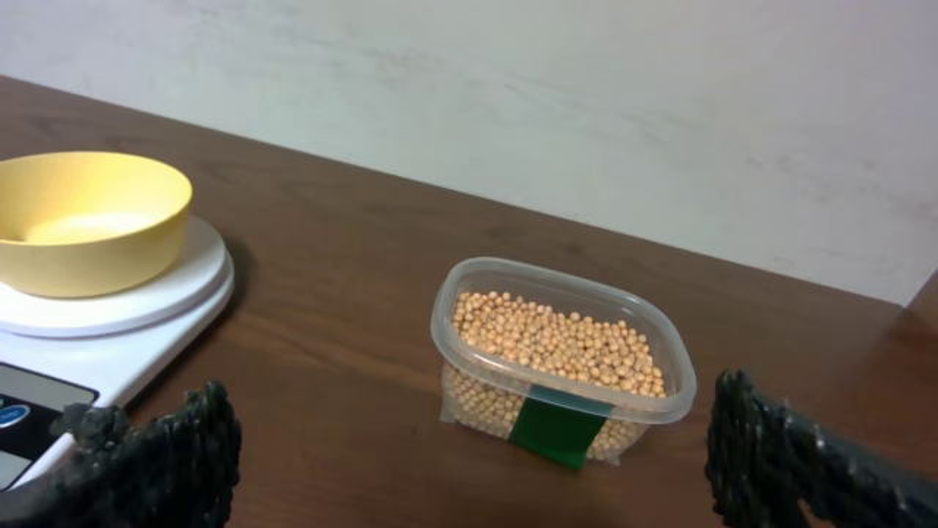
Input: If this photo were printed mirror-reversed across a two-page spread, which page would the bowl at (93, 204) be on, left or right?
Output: Right.
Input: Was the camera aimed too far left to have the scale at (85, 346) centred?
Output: No.
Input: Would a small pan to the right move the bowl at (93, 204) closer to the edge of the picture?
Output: Yes.
